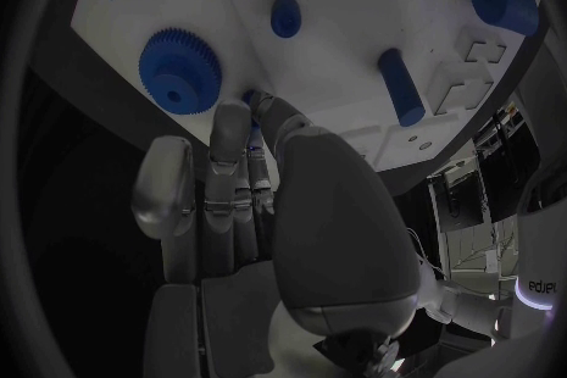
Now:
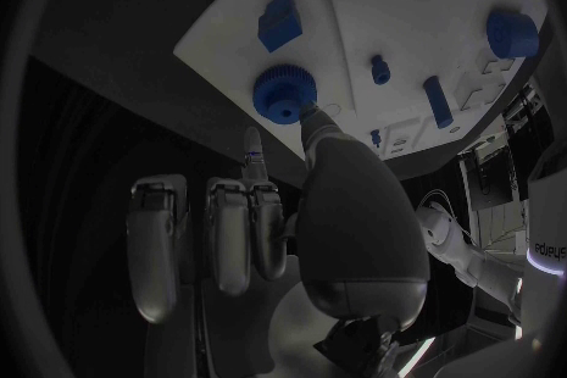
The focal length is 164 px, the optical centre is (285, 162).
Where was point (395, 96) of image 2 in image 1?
[335, 80]
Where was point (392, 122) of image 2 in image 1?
[343, 130]
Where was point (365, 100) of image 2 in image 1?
[286, 82]
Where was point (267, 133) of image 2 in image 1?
[185, 130]
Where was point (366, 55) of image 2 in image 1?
out of view
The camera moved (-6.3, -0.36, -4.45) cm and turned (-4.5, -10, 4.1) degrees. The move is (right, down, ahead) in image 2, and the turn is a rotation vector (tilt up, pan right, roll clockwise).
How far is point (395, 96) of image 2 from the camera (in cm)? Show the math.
Same point in image 1: (335, 80)
Lens distortion: too large to triangulate
Depth by eye ≈ 13.9 cm
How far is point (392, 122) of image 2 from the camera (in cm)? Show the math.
Same point in image 1: (343, 130)
Lens distortion: too large to triangulate
Depth by eye ≈ 21.0 cm
